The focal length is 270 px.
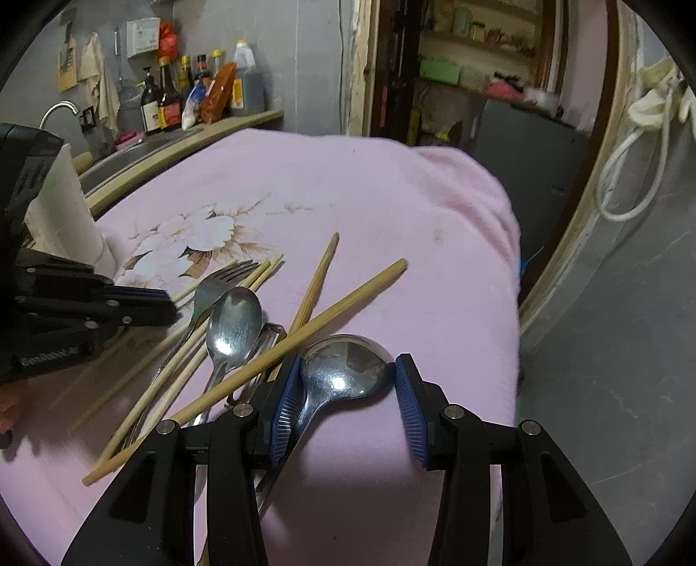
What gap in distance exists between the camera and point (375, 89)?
1.958 ft

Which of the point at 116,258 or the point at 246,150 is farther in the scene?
the point at 246,150

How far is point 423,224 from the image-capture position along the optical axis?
0.222 metres

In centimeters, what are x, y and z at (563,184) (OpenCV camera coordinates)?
(87.8, -42.6, 74.5)

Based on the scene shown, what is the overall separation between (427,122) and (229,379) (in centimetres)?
202.9

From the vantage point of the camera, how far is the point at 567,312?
2.271 ft

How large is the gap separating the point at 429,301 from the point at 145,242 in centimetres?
25.7

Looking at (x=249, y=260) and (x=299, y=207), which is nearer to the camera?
(x=249, y=260)

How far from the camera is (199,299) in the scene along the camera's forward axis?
154 millimetres

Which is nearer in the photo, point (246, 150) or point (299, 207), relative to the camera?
point (299, 207)

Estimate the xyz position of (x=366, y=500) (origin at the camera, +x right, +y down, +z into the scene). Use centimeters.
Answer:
(0.9, 8.8, 8.7)

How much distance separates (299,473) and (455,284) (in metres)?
0.149

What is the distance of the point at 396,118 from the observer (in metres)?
1.189

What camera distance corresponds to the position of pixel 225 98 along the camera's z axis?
1.840 feet

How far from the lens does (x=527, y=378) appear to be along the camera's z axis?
0.818m

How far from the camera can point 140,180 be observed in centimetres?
35.6

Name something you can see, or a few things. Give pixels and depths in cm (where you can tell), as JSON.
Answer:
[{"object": "white container", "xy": [65, 209]}, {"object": "spoon", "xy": [233, 322], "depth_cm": 13.2}, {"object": "fork", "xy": [218, 279], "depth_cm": 16.5}]

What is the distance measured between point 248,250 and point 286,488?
17.0 centimetres
